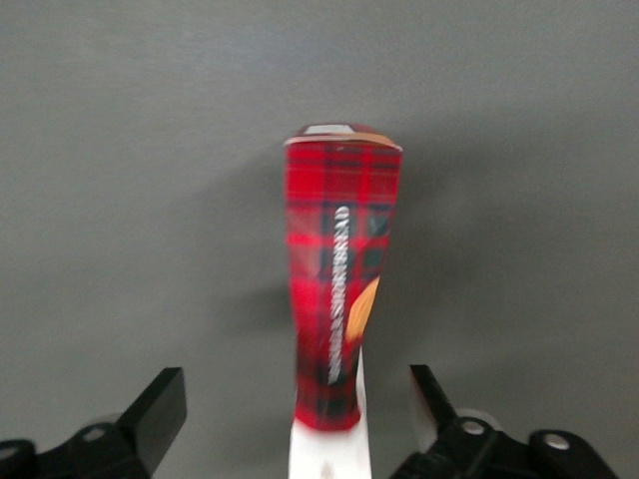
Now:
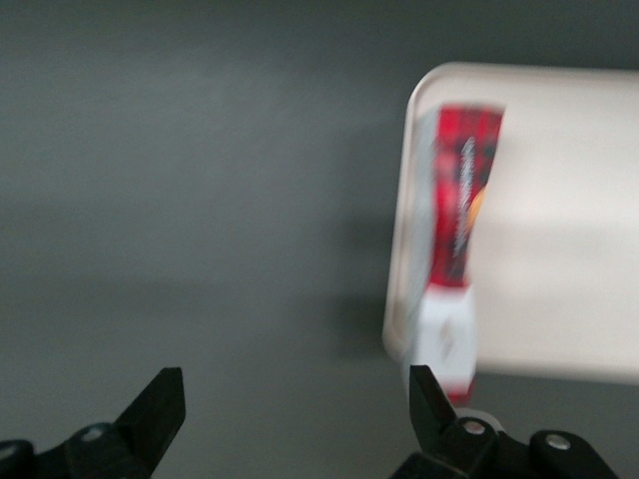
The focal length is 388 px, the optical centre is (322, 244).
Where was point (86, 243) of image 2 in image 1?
[268, 89]
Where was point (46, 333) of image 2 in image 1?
[238, 268]
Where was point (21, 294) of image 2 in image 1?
[183, 217]
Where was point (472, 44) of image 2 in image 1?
out of view
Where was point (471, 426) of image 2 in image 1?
on the gripper
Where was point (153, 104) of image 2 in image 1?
out of view
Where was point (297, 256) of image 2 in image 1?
out of view
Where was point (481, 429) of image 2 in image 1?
on the gripper
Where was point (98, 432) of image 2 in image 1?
on the gripper
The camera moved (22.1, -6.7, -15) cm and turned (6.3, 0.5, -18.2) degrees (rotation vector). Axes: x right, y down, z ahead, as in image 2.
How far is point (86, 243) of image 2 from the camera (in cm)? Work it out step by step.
In image 1: (268, 89)
Lens distortion: small
Corrected for the turn = (268, 89) rotated by (-6.3, -0.5, 18.2) degrees = (309, 127)
Disparity in x = 309 − 86 = 223 px
Pixels from centre = 309 − 322 = -13 px
Depth = (focal length × move right − pixels from centre × move ahead) ÷ disparity = (388 × 22.1 − (-13) × (-15)) ÷ 223 = (8574.8 − 195) ÷ 223 = 8379.8 ÷ 223 = 37.6 cm
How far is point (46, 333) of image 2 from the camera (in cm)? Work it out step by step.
In image 1: (238, 268)
Lens distortion: small
Corrected for the turn = (238, 268) rotated by (-6.3, -0.5, 18.2) degrees = (224, 282)
Disparity in x = 224 − 46 = 178 px
Pixels from centre = 224 − 322 = -98 px
Depth = (focal length × move right − pixels from centre × move ahead) ÷ disparity = (388 × 22.1 − (-98) × (-15)) ÷ 178 = (8574.8 − 1470) ÷ 178 = 7104.8 ÷ 178 = 39.9 cm
